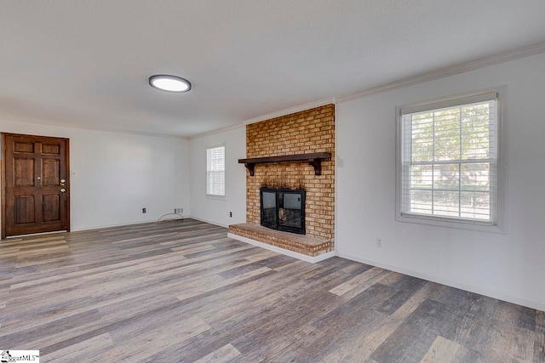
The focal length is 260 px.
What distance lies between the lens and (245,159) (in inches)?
208

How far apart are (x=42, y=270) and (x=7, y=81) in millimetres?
2400

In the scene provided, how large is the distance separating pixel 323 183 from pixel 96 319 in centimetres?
323

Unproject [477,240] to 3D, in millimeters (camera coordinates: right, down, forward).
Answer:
(2176, 624, 2748)

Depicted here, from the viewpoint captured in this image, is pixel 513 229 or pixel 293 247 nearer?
pixel 513 229

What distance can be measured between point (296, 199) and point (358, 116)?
1.69 meters

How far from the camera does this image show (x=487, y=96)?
267cm

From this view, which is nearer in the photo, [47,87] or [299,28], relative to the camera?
[299,28]

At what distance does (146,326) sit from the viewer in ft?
7.04

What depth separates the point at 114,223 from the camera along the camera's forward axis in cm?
639

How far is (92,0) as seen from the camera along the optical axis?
1.75m

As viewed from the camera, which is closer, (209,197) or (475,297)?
(475,297)

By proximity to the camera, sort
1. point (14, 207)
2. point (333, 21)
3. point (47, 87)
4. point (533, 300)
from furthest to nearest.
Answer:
point (14, 207)
point (47, 87)
point (533, 300)
point (333, 21)

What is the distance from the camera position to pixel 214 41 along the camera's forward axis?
229 centimetres

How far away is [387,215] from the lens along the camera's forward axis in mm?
3457

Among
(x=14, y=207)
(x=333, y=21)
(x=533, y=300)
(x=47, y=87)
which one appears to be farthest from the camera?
(x=14, y=207)

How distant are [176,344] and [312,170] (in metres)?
3.10

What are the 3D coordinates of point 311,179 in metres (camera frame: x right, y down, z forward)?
(0.65, -0.03, 4.33)

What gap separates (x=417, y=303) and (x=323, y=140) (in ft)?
8.24

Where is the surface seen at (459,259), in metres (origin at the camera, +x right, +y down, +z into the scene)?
(2.07, 0.87, 2.86)

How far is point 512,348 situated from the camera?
6.17 ft

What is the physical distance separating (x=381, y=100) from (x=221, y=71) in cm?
212

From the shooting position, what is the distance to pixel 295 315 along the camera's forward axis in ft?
7.55
